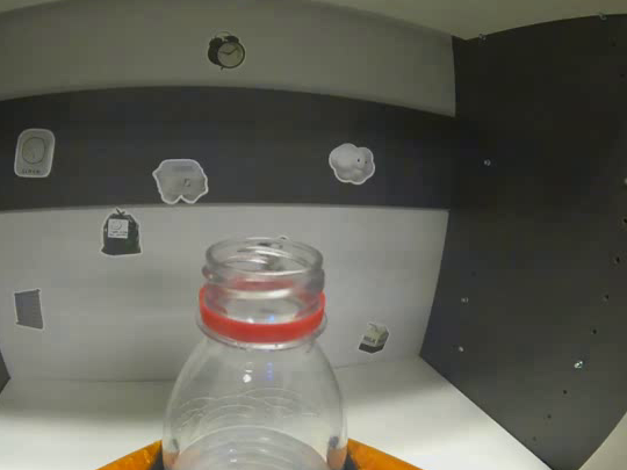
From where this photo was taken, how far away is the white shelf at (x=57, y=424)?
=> 22.3 cm.
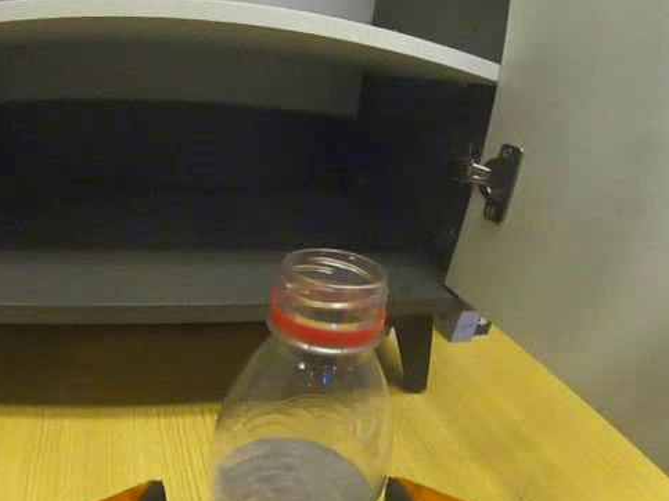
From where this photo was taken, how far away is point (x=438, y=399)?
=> 39.0 cm.
